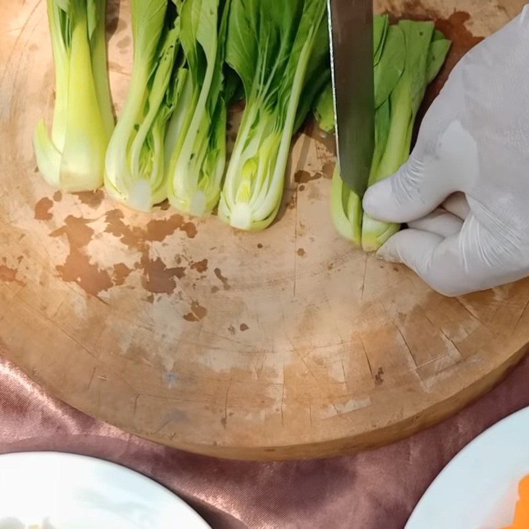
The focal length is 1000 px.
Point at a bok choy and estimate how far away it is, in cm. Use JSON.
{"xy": [391, 117], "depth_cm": 56.9}
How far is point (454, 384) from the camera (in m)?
0.52
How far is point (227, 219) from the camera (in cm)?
56.2
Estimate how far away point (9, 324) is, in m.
0.54
